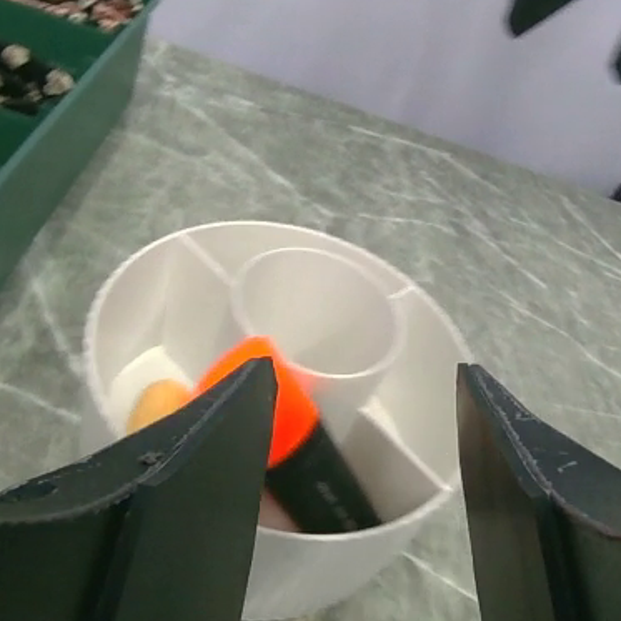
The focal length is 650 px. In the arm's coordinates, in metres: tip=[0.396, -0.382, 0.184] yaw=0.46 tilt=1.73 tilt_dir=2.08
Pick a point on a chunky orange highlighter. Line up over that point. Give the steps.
Chunky orange highlighter: pixel (313, 485)
Where the gripper would land: (291, 534)
Offset right in the picture ≈ 0.004 m
Offset up in the picture ≈ 0.018 m
Picture right, in the arm's axes = (cos(yaw), sin(yaw)) = (cos(0.46), sin(0.46)) = (0.896, 0.444)
Picture up, in the arm's axes = (-sin(yaw), cos(yaw)) = (-0.444, 0.896)
Move = offset right * picture right + offset up * picture up = 0.004 * (0.896, 0.444) + 0.018 * (-0.444, 0.896) = (-0.004, 0.018) m
New position = tip + move = (0.396, -0.382) + (-0.004, 0.018) = (0.392, -0.364) m
Length of the move = sqrt((-0.004)^2 + 0.018^2) = 0.018 m
Lined up before the move (within 0.02 m)? 0.018 < 0.02, so yes
